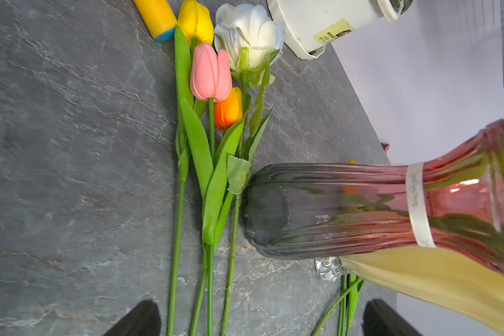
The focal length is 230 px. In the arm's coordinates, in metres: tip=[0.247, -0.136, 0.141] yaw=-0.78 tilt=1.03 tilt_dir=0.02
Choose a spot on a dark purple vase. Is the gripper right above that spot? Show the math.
Dark purple vase: at (354, 209)
Spot straight below the gripper: (131, 273)
Gap right in the picture ≈ 0.121 m
Gap up in the picture ≈ 0.045 m
Picture right, in the arm's axes = (cos(yaw), sin(yaw)) = (cos(-0.78), sin(-0.78)) = (0.711, -0.703)
Picture up, in the arm's axes = (-sin(yaw), cos(yaw)) = (0.703, 0.711)
Move = gap right · picture right + gap up · picture up = 0.121 · (0.711, -0.703) + 0.045 · (0.703, 0.711) = (0.118, -0.053) m
New position = tip + move = (0.247, -0.136) + (0.118, -0.053) = (0.365, -0.189) m
Length of the move = √(0.118² + (-0.053)²) = 0.129 m
Lined up (within 0.02 m)? 0.129 ≥ 0.02, so no
